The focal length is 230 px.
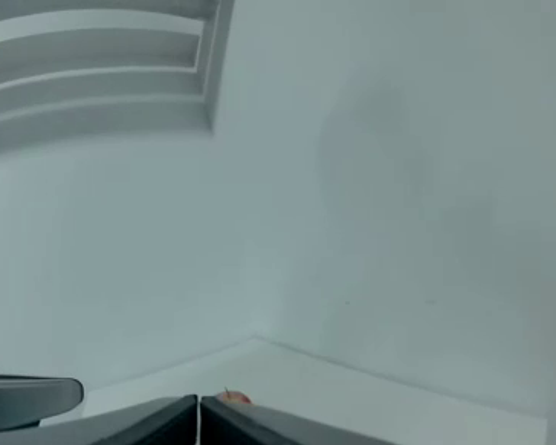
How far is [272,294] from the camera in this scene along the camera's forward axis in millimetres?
703

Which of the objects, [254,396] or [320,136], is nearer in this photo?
[254,396]

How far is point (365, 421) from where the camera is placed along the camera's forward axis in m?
0.306

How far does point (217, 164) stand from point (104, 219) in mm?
471

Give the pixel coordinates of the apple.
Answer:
[235,396]

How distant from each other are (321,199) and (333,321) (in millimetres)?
286

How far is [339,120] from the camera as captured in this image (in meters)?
0.500

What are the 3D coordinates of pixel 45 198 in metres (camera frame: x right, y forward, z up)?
(-0.683, 0.483, 0.123)

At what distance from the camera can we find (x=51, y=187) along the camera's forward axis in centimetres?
50.2

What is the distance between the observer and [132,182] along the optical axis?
0.670 metres

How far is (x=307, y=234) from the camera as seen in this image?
0.593 m

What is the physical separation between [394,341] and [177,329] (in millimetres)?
606

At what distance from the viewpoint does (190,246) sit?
737 mm

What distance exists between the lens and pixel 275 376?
484mm

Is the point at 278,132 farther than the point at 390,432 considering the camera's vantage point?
Yes

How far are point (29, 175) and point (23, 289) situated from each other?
0.373 meters

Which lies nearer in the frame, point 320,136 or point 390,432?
point 390,432

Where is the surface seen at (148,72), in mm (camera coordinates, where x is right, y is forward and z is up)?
(-479, 827, 663)
